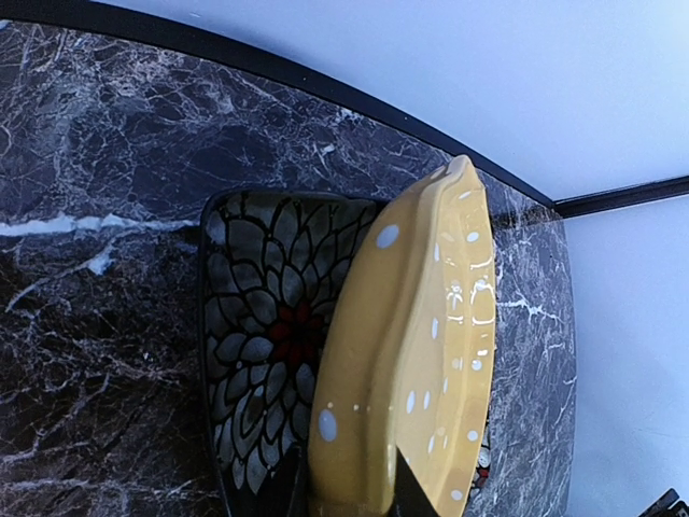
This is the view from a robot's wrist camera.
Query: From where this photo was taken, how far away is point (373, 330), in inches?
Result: ~2.8 inches
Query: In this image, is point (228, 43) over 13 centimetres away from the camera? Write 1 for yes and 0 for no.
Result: 1
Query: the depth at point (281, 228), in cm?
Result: ~14.0 centimetres
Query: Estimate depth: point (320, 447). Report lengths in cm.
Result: ~6.9 centimetres
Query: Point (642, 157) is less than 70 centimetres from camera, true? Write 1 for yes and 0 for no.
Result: 1
